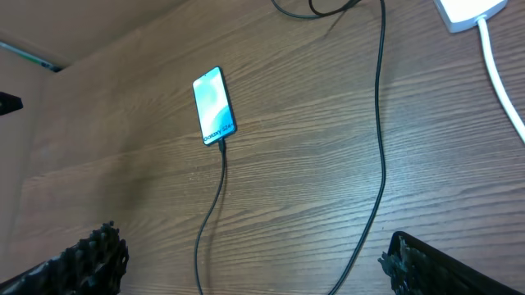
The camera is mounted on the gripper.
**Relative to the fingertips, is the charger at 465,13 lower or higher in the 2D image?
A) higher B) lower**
A

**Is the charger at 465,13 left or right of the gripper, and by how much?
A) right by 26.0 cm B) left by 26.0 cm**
A

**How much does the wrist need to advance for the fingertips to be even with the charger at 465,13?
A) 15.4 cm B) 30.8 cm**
B

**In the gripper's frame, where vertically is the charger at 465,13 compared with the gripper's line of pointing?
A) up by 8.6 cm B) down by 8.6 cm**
A

